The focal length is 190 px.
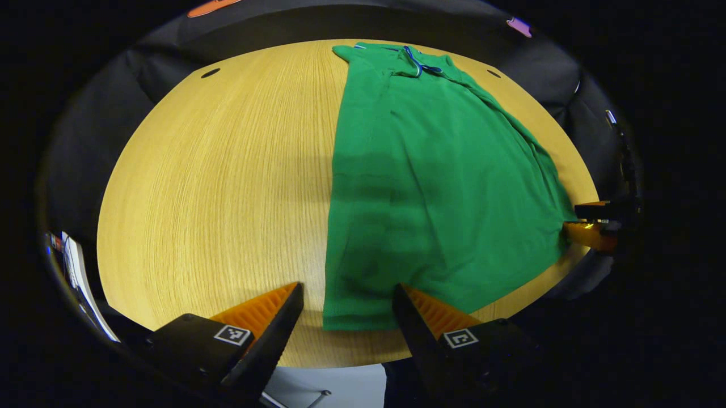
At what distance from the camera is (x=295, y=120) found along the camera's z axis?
0.18 m

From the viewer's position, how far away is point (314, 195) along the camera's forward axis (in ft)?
0.50

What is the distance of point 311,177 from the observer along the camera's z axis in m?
0.16

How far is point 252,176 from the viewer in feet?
0.50

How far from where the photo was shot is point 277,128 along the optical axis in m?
0.17

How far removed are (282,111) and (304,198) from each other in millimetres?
136

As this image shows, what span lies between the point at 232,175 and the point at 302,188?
0.270 feet

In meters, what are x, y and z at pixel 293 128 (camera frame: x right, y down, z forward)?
(-0.074, -0.097, 0.172)

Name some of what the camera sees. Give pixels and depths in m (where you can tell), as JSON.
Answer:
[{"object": "green shirt", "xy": [431, 187]}, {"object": "round wooden table", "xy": [227, 187], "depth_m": 0.147}]

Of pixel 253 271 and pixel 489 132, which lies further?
pixel 489 132

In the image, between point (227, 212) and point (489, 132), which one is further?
point (489, 132)

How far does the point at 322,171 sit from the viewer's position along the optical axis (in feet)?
0.53

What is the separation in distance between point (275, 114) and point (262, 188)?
0.371 feet

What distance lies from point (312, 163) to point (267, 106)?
12.9 centimetres

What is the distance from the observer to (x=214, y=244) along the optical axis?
0.431ft

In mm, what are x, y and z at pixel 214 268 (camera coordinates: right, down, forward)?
(-146, 70, 125)

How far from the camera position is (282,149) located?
0.536 feet
